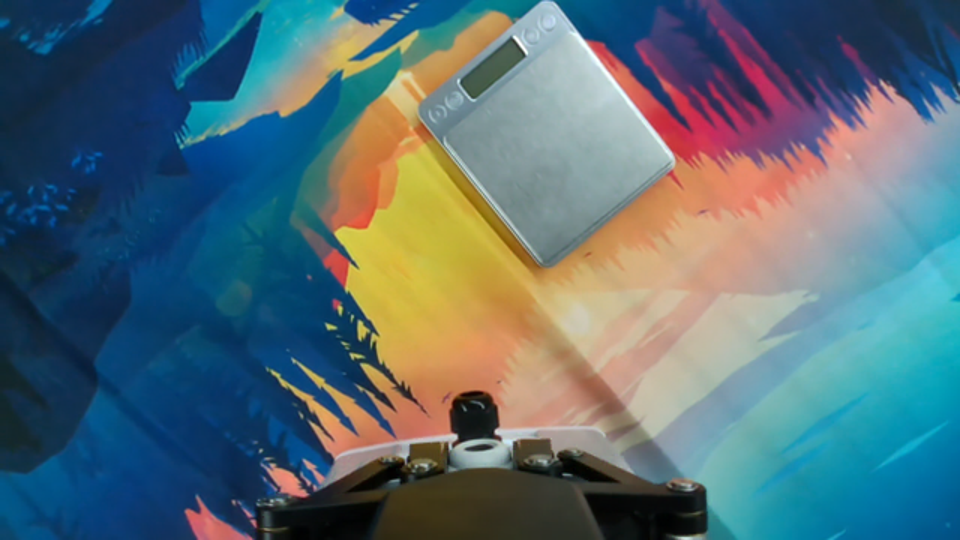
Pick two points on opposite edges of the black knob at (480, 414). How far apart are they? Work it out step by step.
Real span ≈ 2.4 cm
Edge pixels: (451, 418), (497, 413)
Span in pixels = √((497 − 451)² + (418 − 413)²) = 46 px
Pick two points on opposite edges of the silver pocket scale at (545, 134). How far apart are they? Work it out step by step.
Real span ≈ 12.9 cm
Edge pixels: (481, 53), (612, 217)
Span in pixels = √((612 − 481)² + (217 − 53)²) = 210 px
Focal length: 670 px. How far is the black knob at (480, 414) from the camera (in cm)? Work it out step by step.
Distance = focal length × real span / span in pixels = 670 × 2.4 / 46 = 35.0 cm
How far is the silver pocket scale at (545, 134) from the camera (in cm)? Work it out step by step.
Distance = focal length × real span / span in pixels = 670 × 12.9 / 210 = 41.2 cm
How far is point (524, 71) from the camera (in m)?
0.414
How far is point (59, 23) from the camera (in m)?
0.415
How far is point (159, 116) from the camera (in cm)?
42.1
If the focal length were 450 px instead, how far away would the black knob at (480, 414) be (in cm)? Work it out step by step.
Distance = focal length × real span / span in pixels = 450 × 2.4 / 46 = 23.5 cm
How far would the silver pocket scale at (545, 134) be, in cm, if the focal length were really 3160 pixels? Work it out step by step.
Distance = focal length × real span / span in pixels = 3160 × 12.9 / 210 = 194.1 cm
